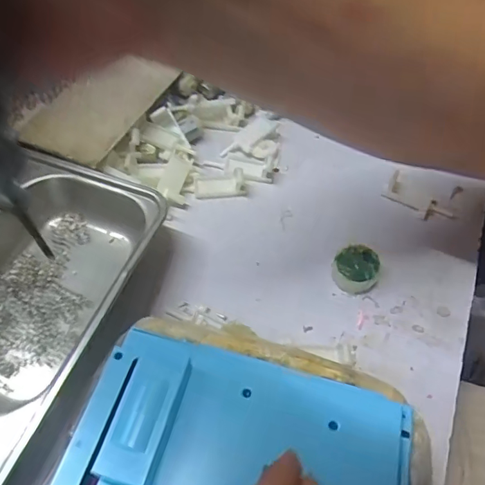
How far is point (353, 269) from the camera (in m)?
0.328
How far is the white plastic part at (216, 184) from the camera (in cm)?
37.7
